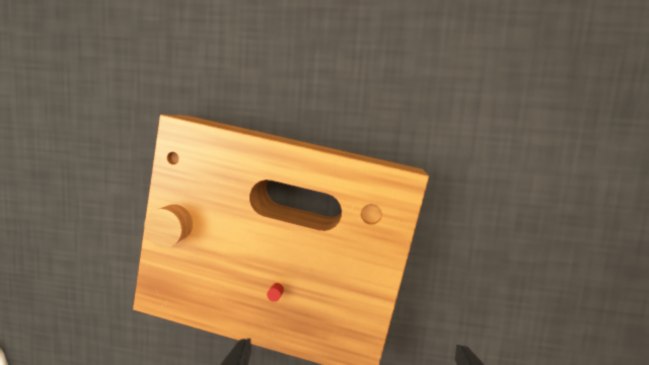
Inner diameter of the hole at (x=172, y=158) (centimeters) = 0.7
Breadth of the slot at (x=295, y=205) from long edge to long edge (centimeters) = 2.1
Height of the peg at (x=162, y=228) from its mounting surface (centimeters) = 1.3
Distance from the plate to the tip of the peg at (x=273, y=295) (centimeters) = 0.8
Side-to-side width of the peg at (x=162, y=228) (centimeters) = 2.1
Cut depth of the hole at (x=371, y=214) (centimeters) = 0.5
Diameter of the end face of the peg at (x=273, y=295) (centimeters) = 0.8
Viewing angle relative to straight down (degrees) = 12
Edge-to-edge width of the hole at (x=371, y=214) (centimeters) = 1.1
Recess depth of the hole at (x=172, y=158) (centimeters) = 0.5
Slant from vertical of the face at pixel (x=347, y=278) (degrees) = 90
